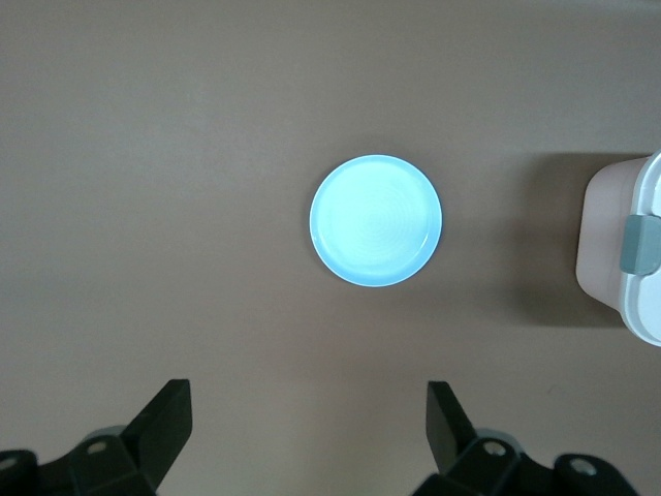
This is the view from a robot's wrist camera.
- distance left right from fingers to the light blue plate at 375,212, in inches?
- right 2.7 inches
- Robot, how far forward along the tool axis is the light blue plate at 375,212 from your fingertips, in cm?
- roughly 42.2 centimeters
